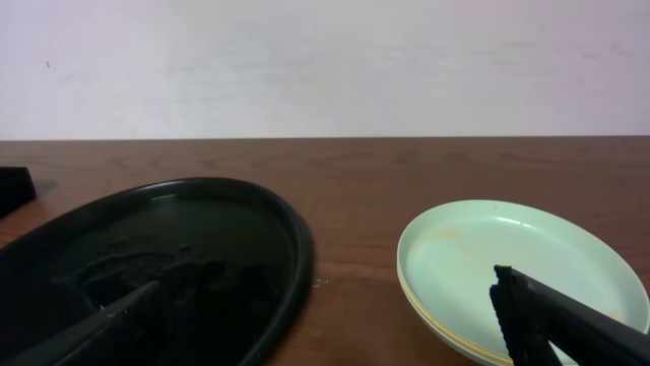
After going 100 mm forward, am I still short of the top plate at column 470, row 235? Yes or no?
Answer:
Yes
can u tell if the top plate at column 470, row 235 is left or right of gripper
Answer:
Right
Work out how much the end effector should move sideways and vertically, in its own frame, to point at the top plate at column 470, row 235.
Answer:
Right by 159 mm, down by 128 mm
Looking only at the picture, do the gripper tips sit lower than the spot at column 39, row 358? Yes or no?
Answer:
No
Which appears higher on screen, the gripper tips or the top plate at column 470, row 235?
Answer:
The top plate at column 470, row 235
